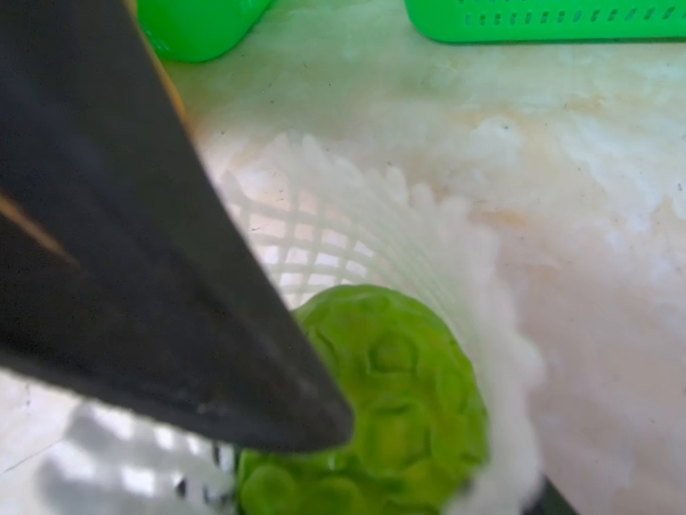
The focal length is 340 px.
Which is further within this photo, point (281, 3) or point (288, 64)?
point (281, 3)

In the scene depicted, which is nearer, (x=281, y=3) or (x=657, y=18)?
(x=657, y=18)

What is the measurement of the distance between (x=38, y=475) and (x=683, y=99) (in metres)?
0.311

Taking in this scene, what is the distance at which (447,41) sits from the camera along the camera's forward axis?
7.68 inches

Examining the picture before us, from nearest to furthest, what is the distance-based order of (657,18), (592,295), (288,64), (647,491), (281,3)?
1. (647,491)
2. (592,295)
3. (657,18)
4. (288,64)
5. (281,3)

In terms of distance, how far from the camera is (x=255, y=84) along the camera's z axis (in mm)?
223

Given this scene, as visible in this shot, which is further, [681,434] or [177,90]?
[177,90]

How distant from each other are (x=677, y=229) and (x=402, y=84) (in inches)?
5.57

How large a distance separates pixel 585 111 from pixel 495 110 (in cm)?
4.1

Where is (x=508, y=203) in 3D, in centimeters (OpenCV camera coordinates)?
(7.3, -2.2, 14.7)

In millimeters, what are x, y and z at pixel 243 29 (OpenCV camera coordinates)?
(-69, -150, 238)

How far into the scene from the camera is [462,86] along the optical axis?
0.183 metres

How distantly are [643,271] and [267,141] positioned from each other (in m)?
0.183

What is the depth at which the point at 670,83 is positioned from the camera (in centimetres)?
15.6

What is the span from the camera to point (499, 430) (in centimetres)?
11.2

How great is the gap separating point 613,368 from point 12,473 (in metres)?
0.227

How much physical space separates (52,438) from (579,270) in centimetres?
21.8

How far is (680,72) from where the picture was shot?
15.7 centimetres

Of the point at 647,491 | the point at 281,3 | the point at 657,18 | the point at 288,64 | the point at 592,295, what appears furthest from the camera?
the point at 281,3

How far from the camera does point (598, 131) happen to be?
0.502ft

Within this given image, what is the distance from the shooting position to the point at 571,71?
0.172m

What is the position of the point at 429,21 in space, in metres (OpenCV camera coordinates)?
(0.049, -0.124, 0.188)

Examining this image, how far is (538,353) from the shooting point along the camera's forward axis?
0.395 feet
